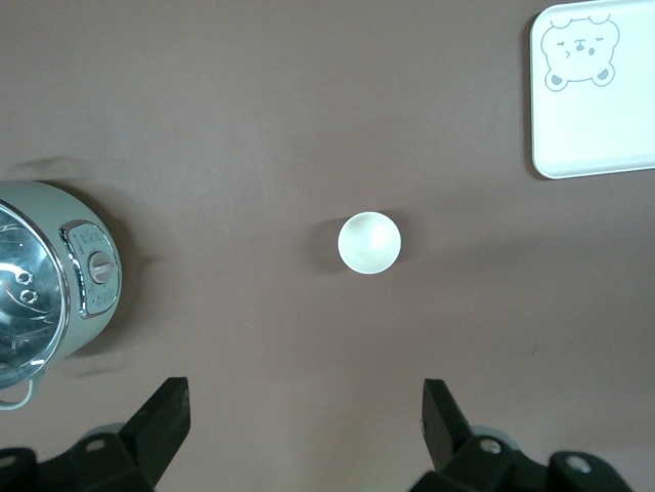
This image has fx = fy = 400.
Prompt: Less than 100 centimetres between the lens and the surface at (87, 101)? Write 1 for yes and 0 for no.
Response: 1

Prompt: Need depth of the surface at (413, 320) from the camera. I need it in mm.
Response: About 593 millimetres from the camera.

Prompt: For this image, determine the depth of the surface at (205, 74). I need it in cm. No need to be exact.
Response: Depth: 53 centimetres.

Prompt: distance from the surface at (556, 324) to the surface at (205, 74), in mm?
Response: Roughly 620 millimetres.

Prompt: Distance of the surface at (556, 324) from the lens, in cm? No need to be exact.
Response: The surface at (556, 324) sits about 59 centimetres away.

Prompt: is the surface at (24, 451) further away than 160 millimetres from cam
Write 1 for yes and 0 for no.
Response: 0

